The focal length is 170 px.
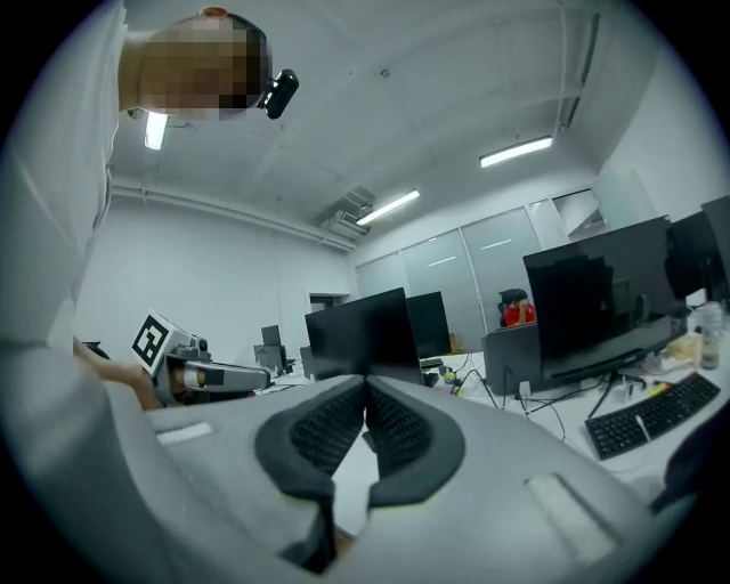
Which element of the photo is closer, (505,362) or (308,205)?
(505,362)

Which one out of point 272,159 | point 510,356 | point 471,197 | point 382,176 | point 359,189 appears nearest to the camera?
point 510,356

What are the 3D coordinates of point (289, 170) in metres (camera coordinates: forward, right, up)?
(2.308, -1.242, 1.950)

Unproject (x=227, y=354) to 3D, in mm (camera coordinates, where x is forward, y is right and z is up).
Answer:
(1802, -1800, -826)

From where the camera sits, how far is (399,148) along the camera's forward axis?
234.3 cm

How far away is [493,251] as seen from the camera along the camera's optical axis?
2462mm

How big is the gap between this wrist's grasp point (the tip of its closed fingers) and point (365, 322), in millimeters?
539

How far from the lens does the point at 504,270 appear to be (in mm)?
2346

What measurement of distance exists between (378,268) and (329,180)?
80.94 inches

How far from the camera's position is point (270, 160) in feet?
6.324

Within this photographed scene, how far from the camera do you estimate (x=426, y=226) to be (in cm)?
317.6

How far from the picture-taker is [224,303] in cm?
193.2

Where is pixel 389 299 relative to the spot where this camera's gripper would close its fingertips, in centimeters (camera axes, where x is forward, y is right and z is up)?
(46.4, 8.6, 2.4)

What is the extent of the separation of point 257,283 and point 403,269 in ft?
8.792

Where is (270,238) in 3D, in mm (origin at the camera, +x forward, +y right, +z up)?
(2763, -1693, 925)

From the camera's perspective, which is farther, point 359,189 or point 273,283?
point 359,189

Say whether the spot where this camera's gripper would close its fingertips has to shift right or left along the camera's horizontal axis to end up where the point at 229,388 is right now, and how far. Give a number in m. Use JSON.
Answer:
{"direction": "left", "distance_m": 0.151}

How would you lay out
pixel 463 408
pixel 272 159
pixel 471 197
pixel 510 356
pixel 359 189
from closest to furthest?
1. pixel 463 408
2. pixel 510 356
3. pixel 272 159
4. pixel 471 197
5. pixel 359 189

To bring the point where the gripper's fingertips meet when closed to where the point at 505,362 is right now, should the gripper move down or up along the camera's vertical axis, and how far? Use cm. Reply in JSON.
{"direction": "down", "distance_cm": 20.3}

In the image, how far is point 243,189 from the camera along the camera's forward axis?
2.344 metres

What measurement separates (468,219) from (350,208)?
8.043ft

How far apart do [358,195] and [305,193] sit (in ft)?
3.404

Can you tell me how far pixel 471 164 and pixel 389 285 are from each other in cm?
299.5

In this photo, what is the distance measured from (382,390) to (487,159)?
3.039 m

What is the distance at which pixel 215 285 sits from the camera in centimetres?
187.6

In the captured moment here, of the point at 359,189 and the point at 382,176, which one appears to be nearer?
the point at 382,176

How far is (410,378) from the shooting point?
1.722 ft
